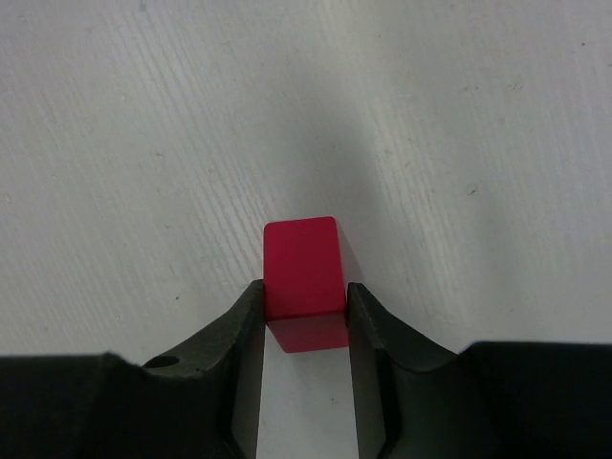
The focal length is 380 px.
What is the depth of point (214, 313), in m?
0.165
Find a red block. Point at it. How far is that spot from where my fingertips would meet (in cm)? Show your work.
Where the fingertips would meet: at (310, 280), depth: about 14.9 cm
Red block: at (302, 262), depth: about 13.7 cm
Forward = object depth - fingertip depth = 13.7 - 14.9 = -1.2 cm
Right of the fingertips: about -0.3 cm
Down from the fingertips: about -0.8 cm
Distance = sqrt(forward^2 + right^2 + down^2) = sqrt((-1.2)^2 + (-0.3)^2 + (-0.8)^2) = 1.5 cm
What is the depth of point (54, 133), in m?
0.154
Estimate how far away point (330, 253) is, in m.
0.137
